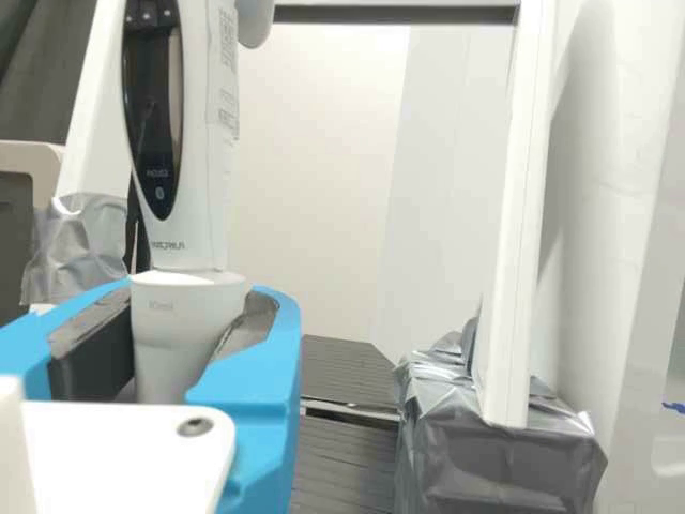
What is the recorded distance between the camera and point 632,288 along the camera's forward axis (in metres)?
0.255

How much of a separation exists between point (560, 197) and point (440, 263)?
0.470 ft

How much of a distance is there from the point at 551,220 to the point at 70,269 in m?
0.305

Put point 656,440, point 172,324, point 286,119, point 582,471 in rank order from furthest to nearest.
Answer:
point 286,119, point 656,440, point 582,471, point 172,324

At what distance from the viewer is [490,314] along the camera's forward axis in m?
0.252

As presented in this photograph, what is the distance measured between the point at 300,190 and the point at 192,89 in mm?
983

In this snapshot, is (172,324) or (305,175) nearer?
(172,324)

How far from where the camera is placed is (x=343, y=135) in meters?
1.040

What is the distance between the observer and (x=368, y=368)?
0.639 m

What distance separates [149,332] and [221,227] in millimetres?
29

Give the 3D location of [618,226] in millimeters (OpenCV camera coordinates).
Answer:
(152, -17, 264)

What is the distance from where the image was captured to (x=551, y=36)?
257mm

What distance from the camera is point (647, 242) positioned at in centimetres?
25.0

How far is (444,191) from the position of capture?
1.434 feet

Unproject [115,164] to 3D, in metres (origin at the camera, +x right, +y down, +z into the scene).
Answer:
(-0.155, -0.062, 0.316)

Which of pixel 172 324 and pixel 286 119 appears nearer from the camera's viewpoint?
pixel 172 324

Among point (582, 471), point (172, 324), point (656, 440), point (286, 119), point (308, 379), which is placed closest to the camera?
point (172, 324)

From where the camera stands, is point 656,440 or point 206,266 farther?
point 656,440

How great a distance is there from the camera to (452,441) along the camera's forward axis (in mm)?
242

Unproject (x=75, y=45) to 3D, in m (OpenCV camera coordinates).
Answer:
(-0.554, -0.433, 0.965)

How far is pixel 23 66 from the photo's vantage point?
34.83 inches

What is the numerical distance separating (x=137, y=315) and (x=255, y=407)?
0.157ft

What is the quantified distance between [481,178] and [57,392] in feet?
1.134
